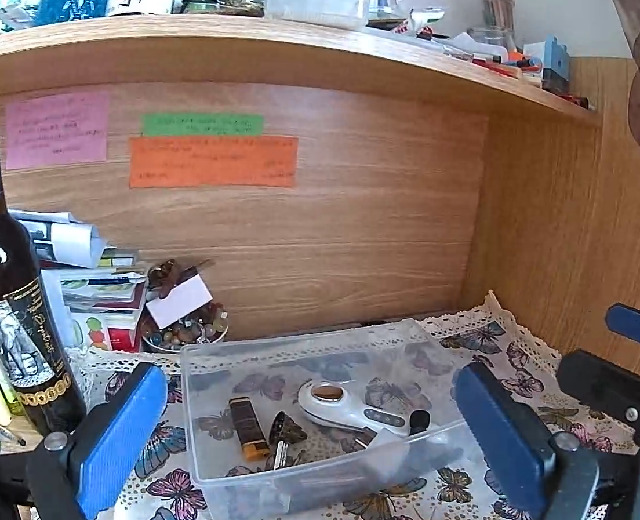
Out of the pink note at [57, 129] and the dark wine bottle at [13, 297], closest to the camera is the dark wine bottle.
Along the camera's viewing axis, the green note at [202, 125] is 38 centimetres out.
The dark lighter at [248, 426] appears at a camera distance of 30 centimetres.
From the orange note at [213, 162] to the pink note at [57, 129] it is 21 centimetres.
